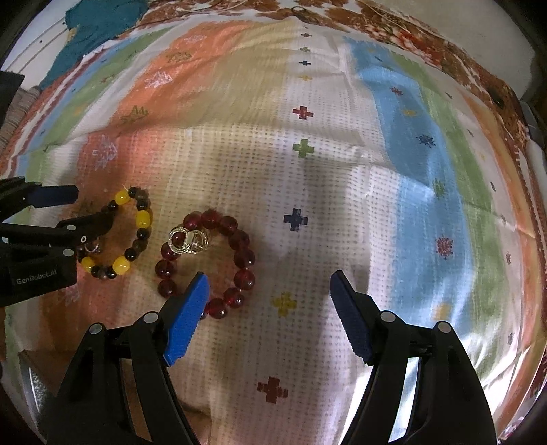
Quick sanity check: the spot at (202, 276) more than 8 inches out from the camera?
No.
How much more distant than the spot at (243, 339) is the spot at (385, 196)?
~1.2 inches.
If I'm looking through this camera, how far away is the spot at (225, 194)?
~5.9 inches.
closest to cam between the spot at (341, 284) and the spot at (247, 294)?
The spot at (341, 284).
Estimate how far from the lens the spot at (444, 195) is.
~6.2 inches.
